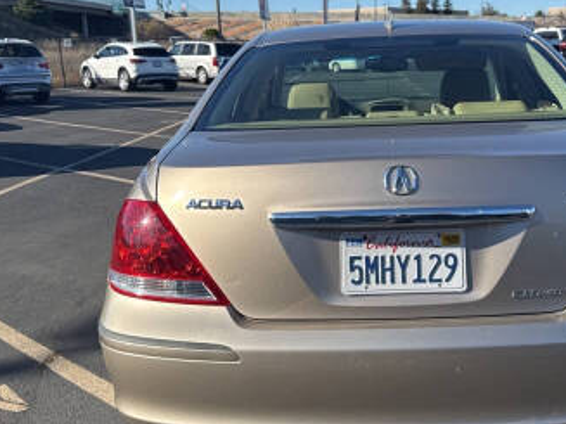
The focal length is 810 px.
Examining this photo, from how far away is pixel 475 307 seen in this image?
7.28 ft

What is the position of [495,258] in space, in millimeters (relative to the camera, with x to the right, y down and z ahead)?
(588, 129, 2199)

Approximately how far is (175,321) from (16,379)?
6.49ft

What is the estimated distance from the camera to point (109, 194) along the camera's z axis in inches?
346

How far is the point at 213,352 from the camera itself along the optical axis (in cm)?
231

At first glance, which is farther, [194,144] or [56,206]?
[56,206]

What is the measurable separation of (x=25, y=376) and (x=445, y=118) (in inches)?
97.6

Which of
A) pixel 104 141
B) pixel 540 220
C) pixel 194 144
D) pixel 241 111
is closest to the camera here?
pixel 540 220

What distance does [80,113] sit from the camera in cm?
1967

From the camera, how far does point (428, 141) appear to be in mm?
2407

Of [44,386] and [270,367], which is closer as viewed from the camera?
[270,367]

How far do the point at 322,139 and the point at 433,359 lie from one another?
778 millimetres

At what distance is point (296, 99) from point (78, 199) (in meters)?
5.66

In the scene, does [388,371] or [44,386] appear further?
[44,386]

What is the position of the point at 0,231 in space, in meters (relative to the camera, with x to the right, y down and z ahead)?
(-2.42, 0.17, 7.31)

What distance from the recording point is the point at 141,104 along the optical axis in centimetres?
2215

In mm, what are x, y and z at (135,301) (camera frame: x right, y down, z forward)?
(-431, 266, 2460)

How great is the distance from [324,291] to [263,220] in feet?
0.85

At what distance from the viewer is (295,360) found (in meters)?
2.25

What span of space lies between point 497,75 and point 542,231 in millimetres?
1610

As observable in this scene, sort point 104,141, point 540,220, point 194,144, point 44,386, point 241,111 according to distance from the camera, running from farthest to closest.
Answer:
point 104,141 > point 44,386 > point 241,111 > point 194,144 > point 540,220

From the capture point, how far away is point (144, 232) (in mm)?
2449

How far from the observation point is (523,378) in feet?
7.12
